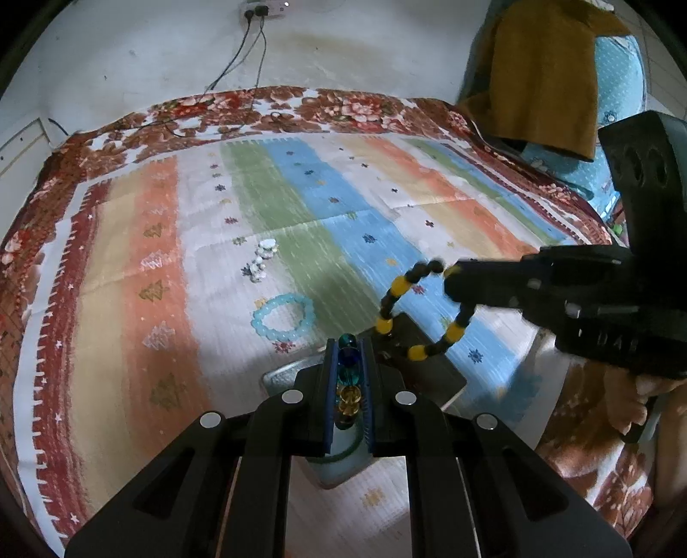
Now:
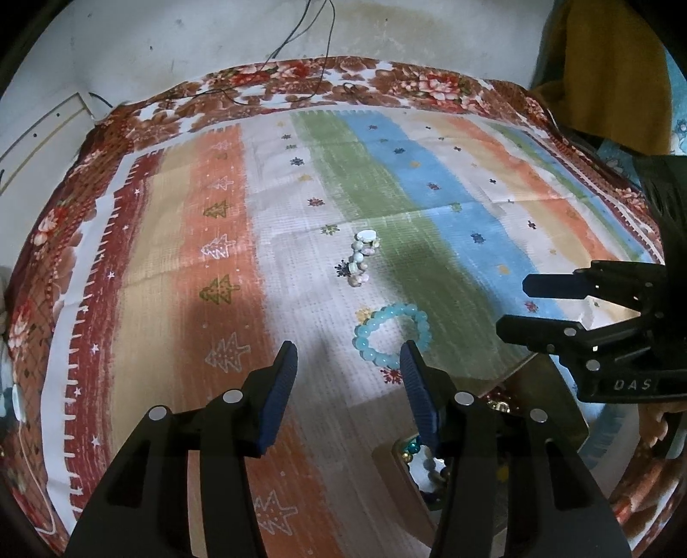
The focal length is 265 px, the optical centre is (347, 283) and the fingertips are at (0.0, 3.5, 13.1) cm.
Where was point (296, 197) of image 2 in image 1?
[216, 217]
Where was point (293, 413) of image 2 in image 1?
[204, 377]
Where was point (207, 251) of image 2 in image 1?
[145, 263]
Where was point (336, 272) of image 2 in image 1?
[241, 273]
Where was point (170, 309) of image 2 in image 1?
[117, 309]
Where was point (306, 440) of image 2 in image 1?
[213, 397]
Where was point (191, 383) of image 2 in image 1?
[133, 363]
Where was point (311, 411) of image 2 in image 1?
[218, 375]
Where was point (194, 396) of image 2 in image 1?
[135, 373]
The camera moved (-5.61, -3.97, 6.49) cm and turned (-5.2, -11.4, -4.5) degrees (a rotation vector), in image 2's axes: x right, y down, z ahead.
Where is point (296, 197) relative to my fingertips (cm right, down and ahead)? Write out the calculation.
Match in image 1: (216, 217)
Lens distortion: too large to triangulate
Estimated depth ~ 34.1 cm
Right of the camera ~ -7.0 cm
Down from the camera ~ -11.8 cm
Offset = (right, down, depth) - fingertips = (-7.0, -11.8, 34.1) - (0.0, 3.5, 13.1) = (-7.0, -15.3, 21.0) cm
Would the fingertips close on that exact spot? no
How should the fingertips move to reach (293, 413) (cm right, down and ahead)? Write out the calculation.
Match in image 1: (204, 377)
Lens distortion: large, but it has little effect on this depth
Corrected for the turn = (204, 377) rotated by (5.2, 11.4, 4.5) degrees = (264, 336)
Parallax in y = 336 - 413 = -77 px
Pixels from centre = 336 - 283 = 53 px
Depth = (focal length * move down - pixels from centre * move ahead) / parallax = (265 * (-3.97) - 53 * 6.49) / (-77) = (-1052.05 - 343.97) / (-77) = -1396.02 / (-77) = 18.1 cm
Right of the camera ~ -4.1 cm
Down from the camera ~ 9.9 cm
Offset = (right, down, depth) - fingertips = (-4.1, 9.9, 18.1) - (0.0, 3.5, 13.1) = (-4.1, 6.4, 5.0) cm
Would the fingertips close on that exact spot? no
